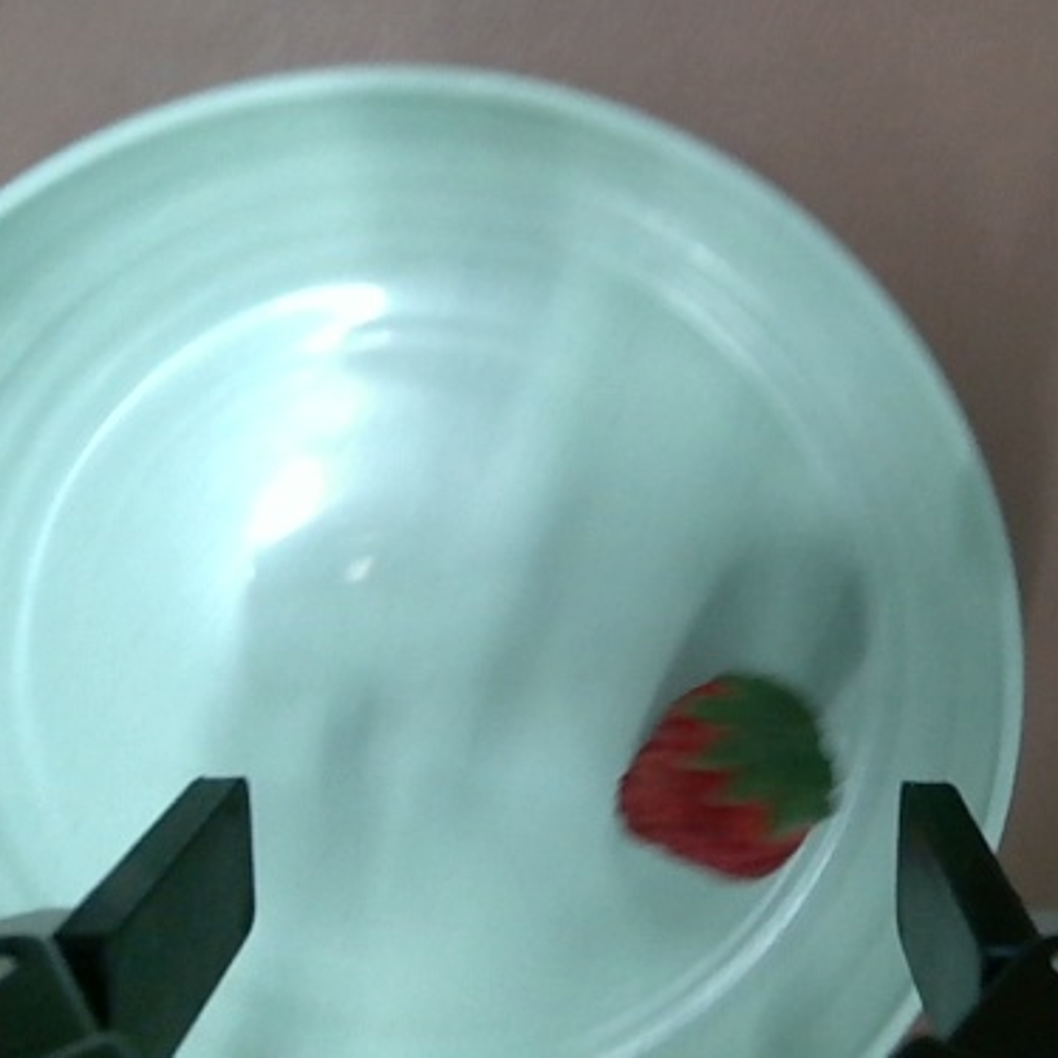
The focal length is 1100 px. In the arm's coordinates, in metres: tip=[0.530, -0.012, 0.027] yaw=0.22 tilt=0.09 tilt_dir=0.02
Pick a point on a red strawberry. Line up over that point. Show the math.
Red strawberry: at (731, 782)
Where the gripper would land: (575, 731)
Error right in the picture ≈ 0.026 m
Error up in the picture ≈ -0.005 m
Picture right, in the arm's axes = (cos(yaw), sin(yaw)) = (cos(0.22), sin(0.22)) = (0.976, 0.218)
Picture up, in the arm's axes = (-sin(yaw), cos(yaw)) = (-0.218, 0.976)
Move = error right * picture right + error up * picture up = 0.026 * (0.976, 0.218) + (-0.005) * (-0.218, 0.976) = (0.026, 0.001) m
Goal = tip + move = (0.530, -0.012) + (0.026, 0.001) = (0.556, -0.011) m
Distance to move = sqrt(0.026^2 + 0.001^2) = 0.026 m
Lined up before the move (within 0.02 m)? 0.026 >= 0.02, so no
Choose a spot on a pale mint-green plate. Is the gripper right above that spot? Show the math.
Pale mint-green plate: at (352, 434)
Where the gripper would land: (575, 731)
Error right in the picture ≈ -0.035 m
Error up in the picture ≈ 0.054 m
Picture right, in the arm's axes = (cos(yaw), sin(yaw)) = (cos(0.22), sin(0.22)) = (0.976, 0.218)
Picture up, in the arm's axes = (-sin(yaw), cos(yaw)) = (-0.218, 0.976)
Move = error right * picture right + error up * picture up = -0.035 * (0.976, 0.218) + 0.054 * (-0.218, 0.976) = (-0.046, 0.045) m
Goal = tip + move = (0.530, -0.012) + (-0.046, 0.045) = (0.484, 0.033) m
Distance to move = sqrt((-0.046)^2 + 0.045^2) = 0.064 m
Lined up (within 0.02 m)? 0.064 >= 0.02, so no
